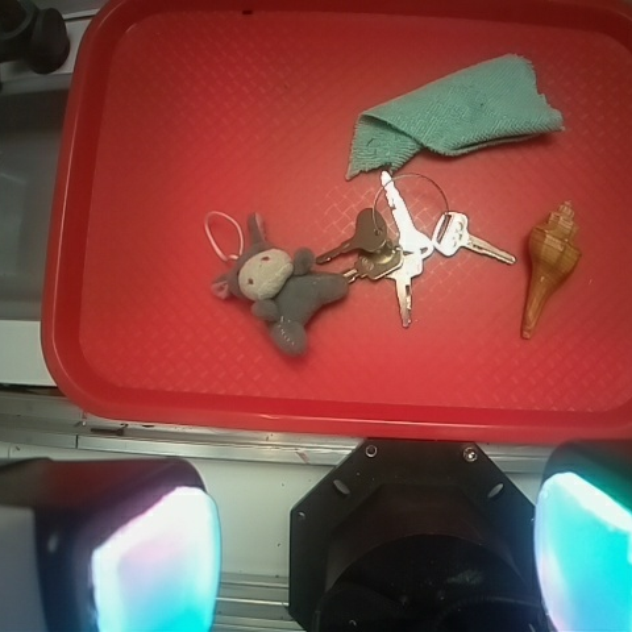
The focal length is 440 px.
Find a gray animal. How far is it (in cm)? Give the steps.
Position in the image: (286, 292)
Edges: (255, 315), (303, 248)
Apparent size = sqrt((303 - 255)**2 + (315 - 248)**2) = 82 px
True size ~ 5.0 cm
Depth = focal length * true size / apparent size = 440 * 5.0 / 82 = 26.8 cm
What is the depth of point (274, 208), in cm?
29.0
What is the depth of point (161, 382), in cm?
28.5
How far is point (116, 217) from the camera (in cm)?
29.2
